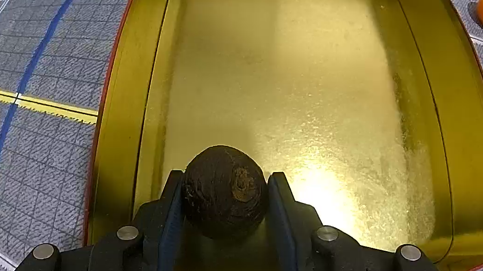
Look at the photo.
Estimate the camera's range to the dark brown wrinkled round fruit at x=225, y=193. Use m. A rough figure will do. 0.10 metres
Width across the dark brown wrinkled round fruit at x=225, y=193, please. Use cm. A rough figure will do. 3 centimetres
